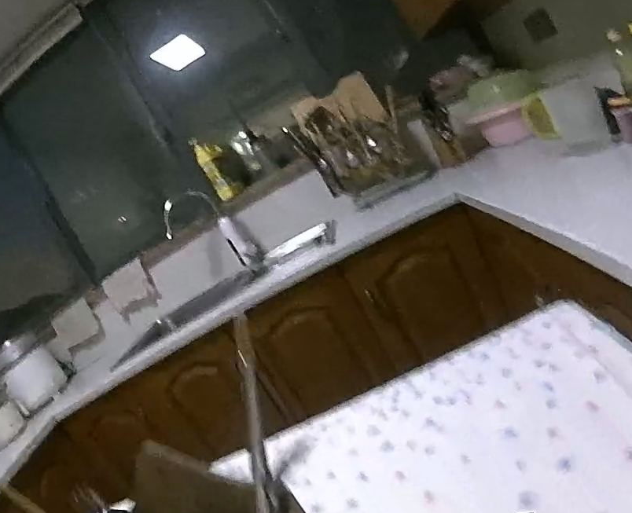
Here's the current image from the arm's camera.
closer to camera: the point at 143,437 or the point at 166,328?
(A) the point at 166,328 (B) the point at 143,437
B
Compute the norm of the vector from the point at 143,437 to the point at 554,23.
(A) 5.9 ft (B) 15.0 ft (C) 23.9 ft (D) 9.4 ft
A
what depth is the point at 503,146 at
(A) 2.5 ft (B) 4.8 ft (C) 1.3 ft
B
